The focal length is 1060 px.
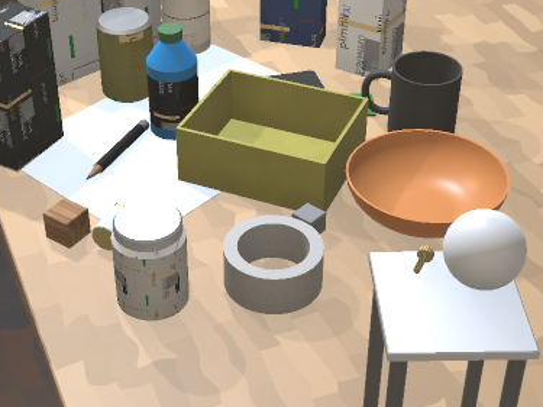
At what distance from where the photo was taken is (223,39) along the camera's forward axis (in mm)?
1566

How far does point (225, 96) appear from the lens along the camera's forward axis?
134.6 centimetres

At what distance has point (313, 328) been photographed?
1081mm

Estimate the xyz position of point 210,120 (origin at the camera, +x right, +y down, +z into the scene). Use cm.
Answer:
(-7.6, -10.3, 132.0)

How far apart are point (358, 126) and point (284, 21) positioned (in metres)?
0.320

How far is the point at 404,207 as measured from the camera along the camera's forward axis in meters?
1.236

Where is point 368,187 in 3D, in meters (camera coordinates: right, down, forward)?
(0.113, -0.019, 1.247)

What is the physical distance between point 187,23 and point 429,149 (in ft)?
1.377

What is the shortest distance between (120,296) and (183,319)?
0.068 m

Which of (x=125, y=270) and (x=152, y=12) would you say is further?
(x=152, y=12)

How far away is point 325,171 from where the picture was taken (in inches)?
46.71

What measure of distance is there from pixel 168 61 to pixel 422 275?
1.999 feet

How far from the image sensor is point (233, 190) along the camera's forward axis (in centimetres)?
125.5

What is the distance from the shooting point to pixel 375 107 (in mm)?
1366

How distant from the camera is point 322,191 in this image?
1203mm
